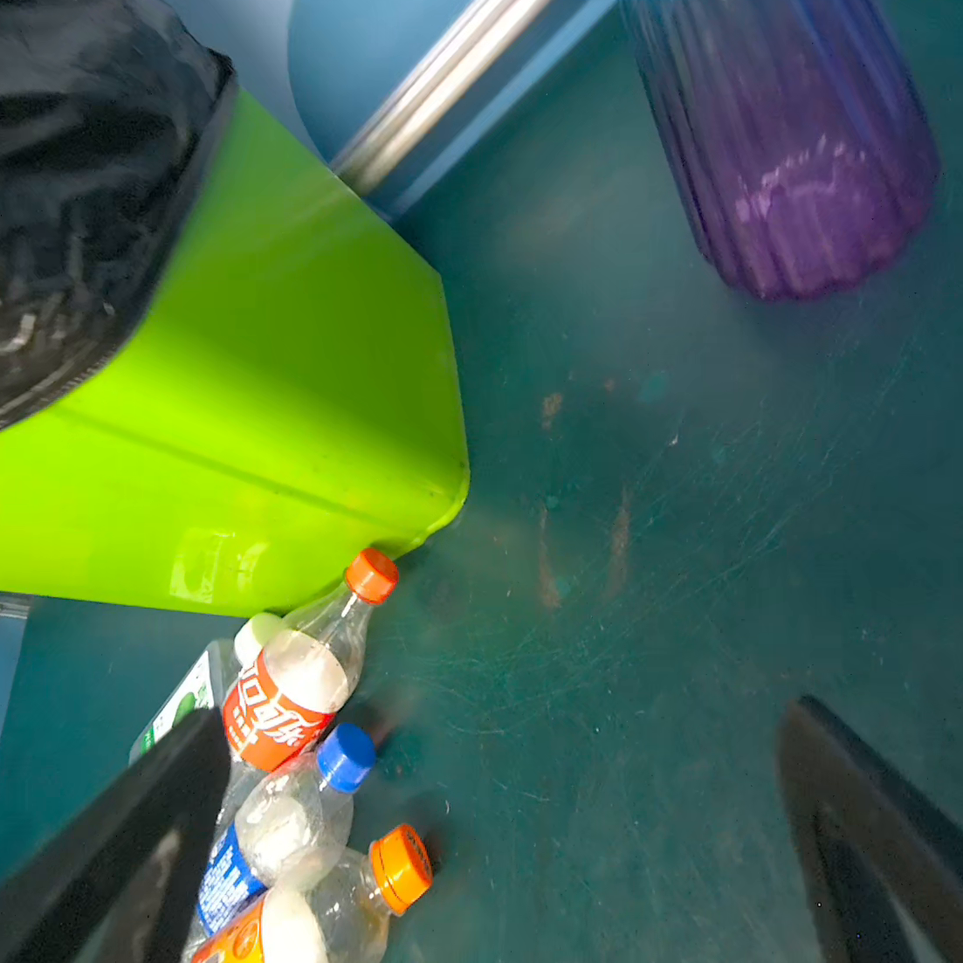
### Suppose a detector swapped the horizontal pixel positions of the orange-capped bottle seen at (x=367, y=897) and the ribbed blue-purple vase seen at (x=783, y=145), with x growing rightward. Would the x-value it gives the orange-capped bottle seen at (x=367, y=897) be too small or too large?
too large

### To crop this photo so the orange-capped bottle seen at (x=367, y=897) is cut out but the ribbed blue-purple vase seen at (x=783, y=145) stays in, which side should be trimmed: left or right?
left

